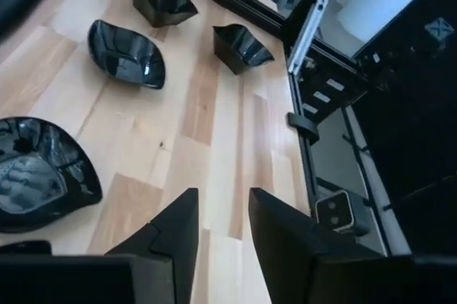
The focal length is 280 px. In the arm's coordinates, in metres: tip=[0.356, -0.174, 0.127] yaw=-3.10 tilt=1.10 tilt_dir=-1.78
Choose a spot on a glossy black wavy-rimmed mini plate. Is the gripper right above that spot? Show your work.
Glossy black wavy-rimmed mini plate: pixel (6, 171)
Going straight down, the gripper lands at: (136, 286)
Error right in the image ≈ -0.106 m
Error up in the image ≈ 0.052 m
Image right, in the arm's axes = (cos(yaw), sin(yaw)) = (cos(-3.10), sin(-3.10)) = (-0.999, -0.042)
Image up, in the arm's axes = (-sin(yaw), cos(yaw)) = (0.042, -0.999)
Move = error right * image right + error up * image up = -0.106 * (-0.999, -0.042) + 0.052 * (0.042, -0.999) = (0.108, -0.047) m
Goal = tip + move = (0.356, -0.174) + (0.108, -0.047) = (0.464, -0.221) m
Length of the move = sqrt(0.108^2 + (-0.047)^2) = 0.118 m
Lined up (within 0.02 m)? 0.118 >= 0.02, so no
